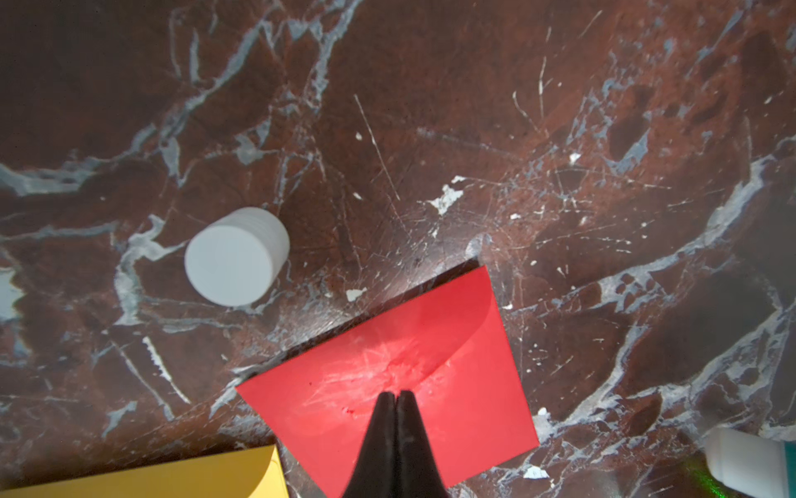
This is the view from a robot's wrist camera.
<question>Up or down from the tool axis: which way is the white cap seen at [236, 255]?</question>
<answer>Up</answer>
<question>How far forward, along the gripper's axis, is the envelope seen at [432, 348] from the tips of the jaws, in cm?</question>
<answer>2.9cm</answer>
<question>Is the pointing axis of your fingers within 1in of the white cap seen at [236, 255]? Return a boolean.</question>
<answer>False</answer>
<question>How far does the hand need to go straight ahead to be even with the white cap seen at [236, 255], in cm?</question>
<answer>0.7cm</answer>
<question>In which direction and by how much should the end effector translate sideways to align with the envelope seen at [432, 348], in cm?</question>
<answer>1.6cm to the right</answer>
